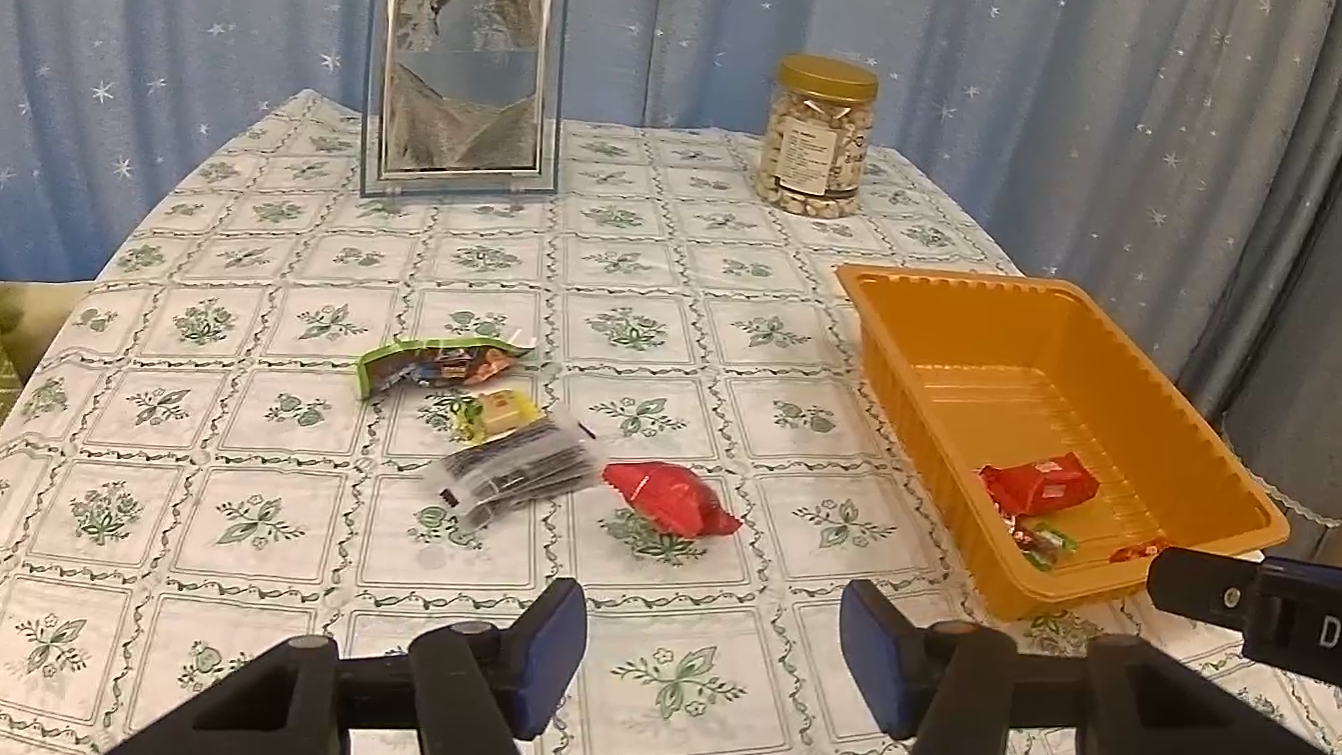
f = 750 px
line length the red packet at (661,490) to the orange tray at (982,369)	31 cm
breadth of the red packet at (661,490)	3 cm
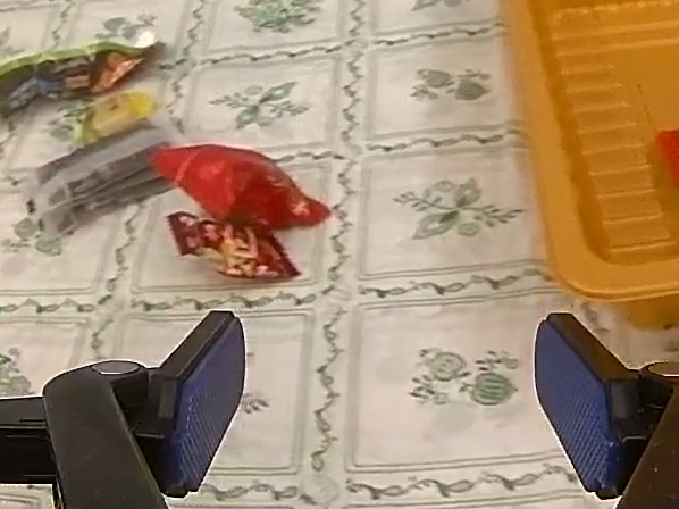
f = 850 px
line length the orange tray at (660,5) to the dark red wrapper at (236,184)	26 cm
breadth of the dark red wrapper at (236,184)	3 cm
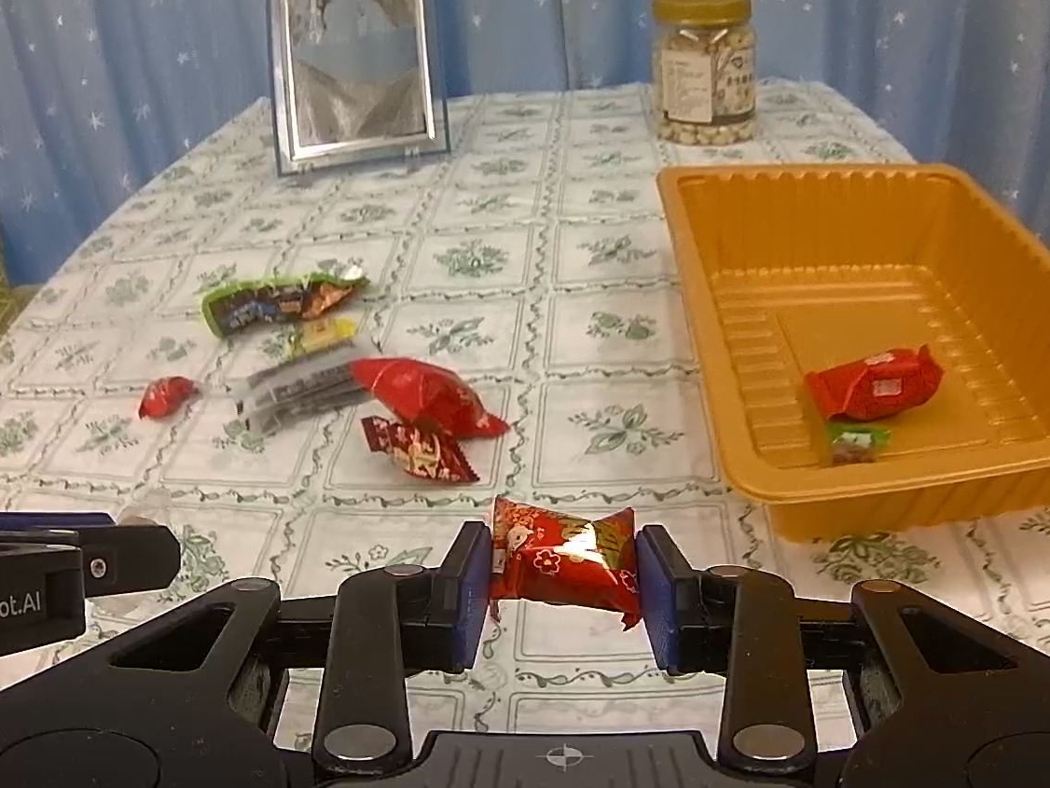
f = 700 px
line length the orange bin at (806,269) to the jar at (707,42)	27 cm
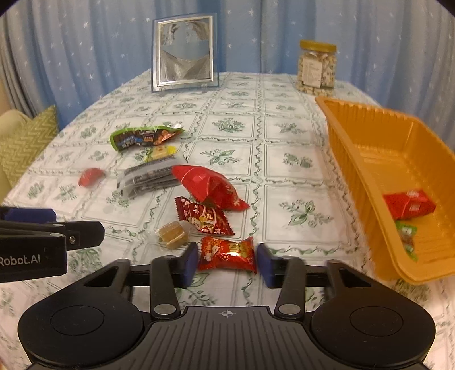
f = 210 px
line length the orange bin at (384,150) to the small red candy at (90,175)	44 cm
